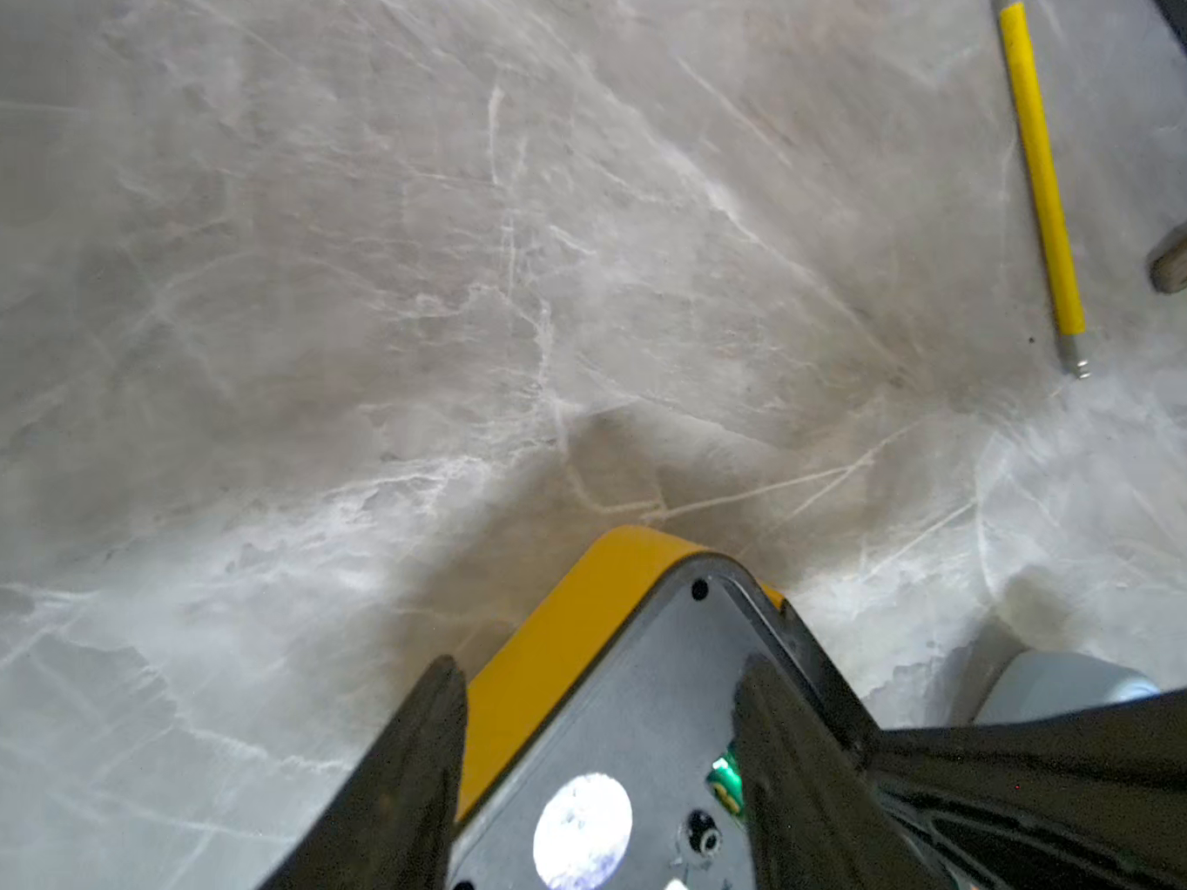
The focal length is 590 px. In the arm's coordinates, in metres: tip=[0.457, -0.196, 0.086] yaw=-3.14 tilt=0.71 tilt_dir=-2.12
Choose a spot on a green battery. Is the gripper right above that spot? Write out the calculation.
Green battery: pixel (716, 784)
Spot straight below the gripper: (493, 591)
Offset right in the image ≈ 0.048 m
Offset up in the image ≈ -0.039 m
Image right, in the arm's axes = (cos(yaw), sin(yaw)) = (cos(-3.14), sin(-3.14)) = (-1.000, -0.002)
Image up, in the arm's axes = (-sin(yaw), cos(yaw)) = (0.002, -1.000)
Move = offset right × image right + offset up × image up = 0.048 × (-1.000, -0.002) + (-0.039) × (0.002, -1.000) = (-0.048, 0.039) m
Target = tip + move = (0.457, -0.196) + (-0.048, 0.039) = (0.409, -0.157) m
Length of the move = √((-0.048)² + 0.039²) = 0.062 m
Lined up (within 0.02 m)? 0.062 ≥ 0.02, so no
